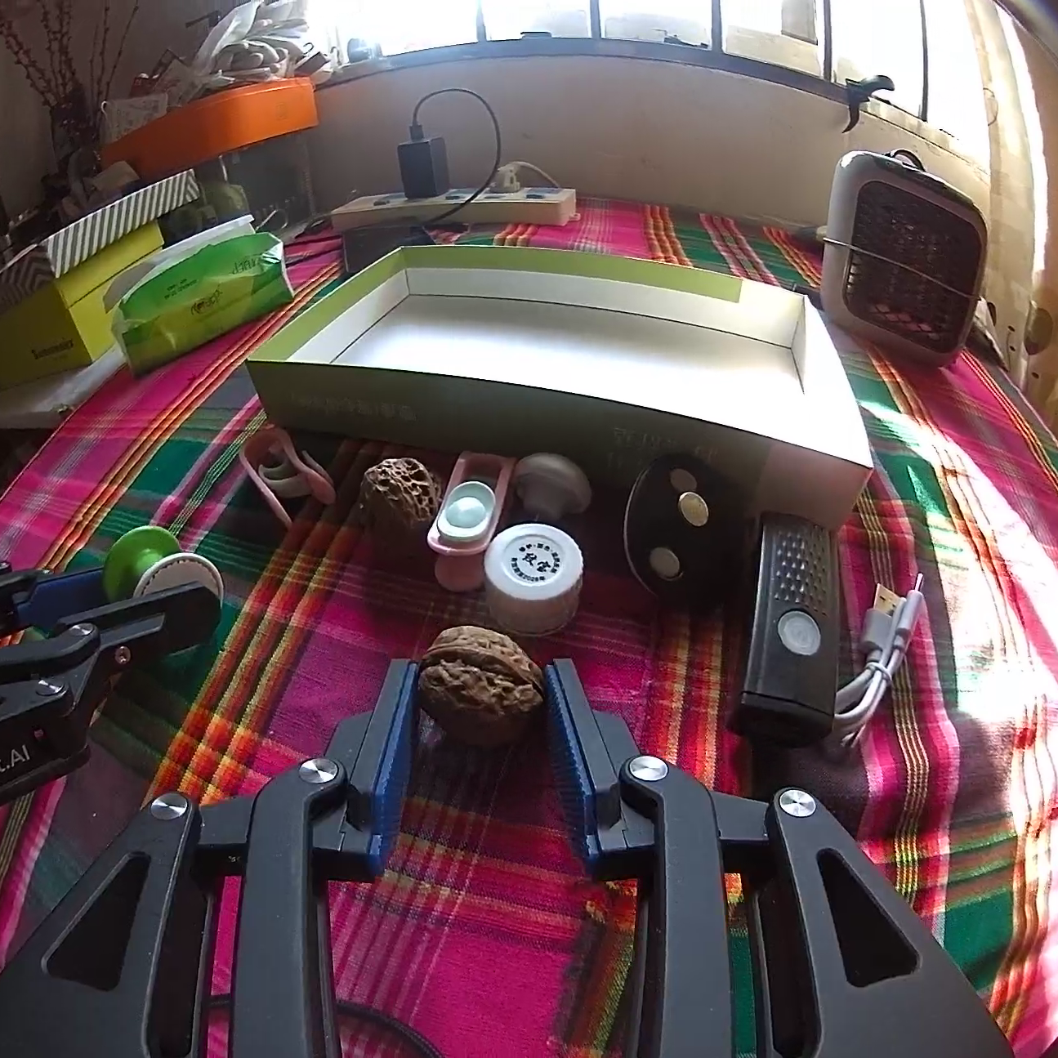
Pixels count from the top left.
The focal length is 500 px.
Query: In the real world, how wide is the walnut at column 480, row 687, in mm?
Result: About 29 mm across.
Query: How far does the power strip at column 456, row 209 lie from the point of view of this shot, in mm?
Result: It's 408 mm away.
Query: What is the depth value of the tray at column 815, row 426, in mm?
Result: Maybe 176 mm.
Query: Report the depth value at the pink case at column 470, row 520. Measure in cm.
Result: I'd estimate 14.0 cm.
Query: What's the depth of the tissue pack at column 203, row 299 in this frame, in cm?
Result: Roughly 28.3 cm.
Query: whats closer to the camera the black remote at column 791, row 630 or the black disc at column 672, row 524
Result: The closer one is the black remote.
